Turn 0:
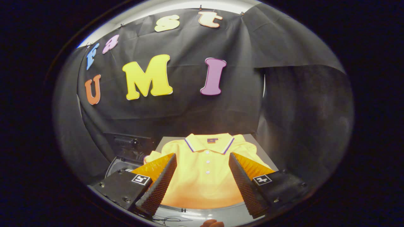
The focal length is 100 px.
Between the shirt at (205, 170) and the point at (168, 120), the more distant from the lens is the point at (168, 120).
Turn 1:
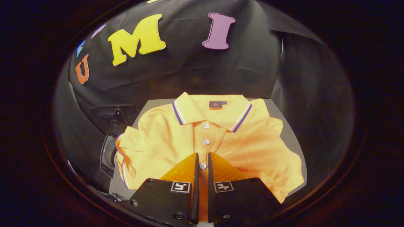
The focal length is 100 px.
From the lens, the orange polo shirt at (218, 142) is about 14.1 centimetres away.
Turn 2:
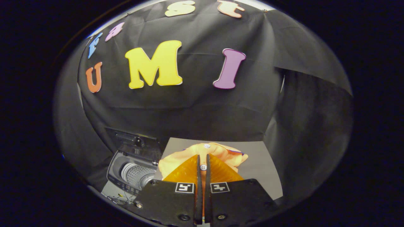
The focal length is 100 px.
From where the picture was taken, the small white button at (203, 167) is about 10.5 centimetres away.
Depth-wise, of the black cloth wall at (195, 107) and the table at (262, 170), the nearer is the table.
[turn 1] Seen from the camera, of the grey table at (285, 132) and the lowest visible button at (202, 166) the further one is the grey table.
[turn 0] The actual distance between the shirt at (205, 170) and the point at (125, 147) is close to 46.3 centimetres.
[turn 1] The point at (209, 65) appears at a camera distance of 47.4 centimetres.
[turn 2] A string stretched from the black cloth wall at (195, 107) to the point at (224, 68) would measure 31.5 centimetres.
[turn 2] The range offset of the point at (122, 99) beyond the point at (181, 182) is 50.6 centimetres.
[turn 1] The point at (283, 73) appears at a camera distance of 39.3 centimetres.
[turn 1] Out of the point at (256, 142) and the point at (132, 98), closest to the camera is the point at (256, 142).
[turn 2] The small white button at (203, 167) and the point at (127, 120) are 88.1 centimetres apart.
